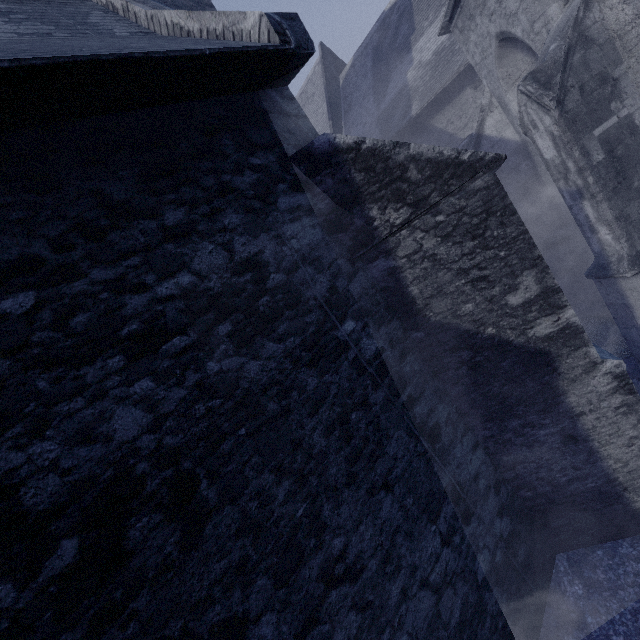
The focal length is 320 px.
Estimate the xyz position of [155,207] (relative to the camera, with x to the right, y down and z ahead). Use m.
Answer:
(-1.33, -0.91, 2.58)

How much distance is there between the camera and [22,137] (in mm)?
2207

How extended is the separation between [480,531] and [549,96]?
560 cm

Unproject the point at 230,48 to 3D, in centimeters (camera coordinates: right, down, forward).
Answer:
(-76, -230, 271)

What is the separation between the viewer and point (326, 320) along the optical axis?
3.22 meters

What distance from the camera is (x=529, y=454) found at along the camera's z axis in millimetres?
3965

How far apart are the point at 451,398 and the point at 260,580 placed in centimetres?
278

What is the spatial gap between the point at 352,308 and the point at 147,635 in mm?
2878

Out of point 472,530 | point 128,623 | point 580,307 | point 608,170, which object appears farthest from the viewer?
point 580,307

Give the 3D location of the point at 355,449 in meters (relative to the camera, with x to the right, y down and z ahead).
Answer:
(0.33, 1.22, 3.02)

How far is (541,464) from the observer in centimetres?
397

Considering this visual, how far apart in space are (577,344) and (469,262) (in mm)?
1477

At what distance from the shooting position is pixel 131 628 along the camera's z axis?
188cm

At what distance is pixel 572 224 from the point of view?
718cm

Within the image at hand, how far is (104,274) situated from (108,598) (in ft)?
6.57

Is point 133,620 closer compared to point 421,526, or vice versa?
point 133,620

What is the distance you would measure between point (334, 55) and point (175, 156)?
56.7ft

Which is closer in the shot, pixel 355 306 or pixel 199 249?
pixel 199 249

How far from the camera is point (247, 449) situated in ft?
8.16

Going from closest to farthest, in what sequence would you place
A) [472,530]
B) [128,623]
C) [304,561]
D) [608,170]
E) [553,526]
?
[128,623] → [304,561] → [472,530] → [553,526] → [608,170]

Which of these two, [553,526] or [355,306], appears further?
[553,526]

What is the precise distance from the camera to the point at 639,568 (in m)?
3.71

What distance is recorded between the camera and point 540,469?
3.99 m
